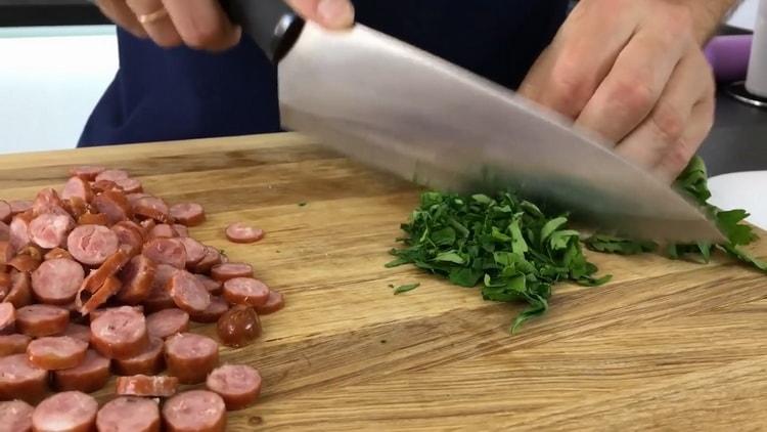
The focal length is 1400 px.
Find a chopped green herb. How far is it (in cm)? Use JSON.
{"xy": [495, 248], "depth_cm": 62.8}
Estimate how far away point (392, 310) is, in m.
0.599
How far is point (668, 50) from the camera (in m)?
0.663
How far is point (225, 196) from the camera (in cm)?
69.7
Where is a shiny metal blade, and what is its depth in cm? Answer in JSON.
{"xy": [466, 134], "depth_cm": 63.6}
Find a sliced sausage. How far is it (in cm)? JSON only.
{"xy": [146, 386], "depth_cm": 52.5}
